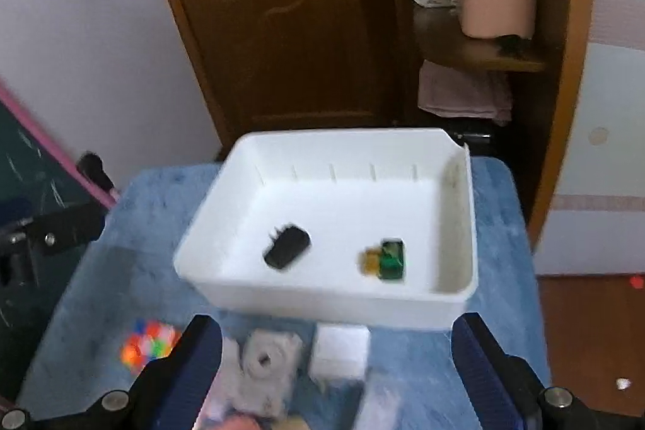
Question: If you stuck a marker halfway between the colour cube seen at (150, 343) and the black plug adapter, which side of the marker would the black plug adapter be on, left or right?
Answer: right

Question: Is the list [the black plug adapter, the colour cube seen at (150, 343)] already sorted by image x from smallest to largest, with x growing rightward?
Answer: no

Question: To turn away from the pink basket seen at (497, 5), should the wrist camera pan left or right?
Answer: left

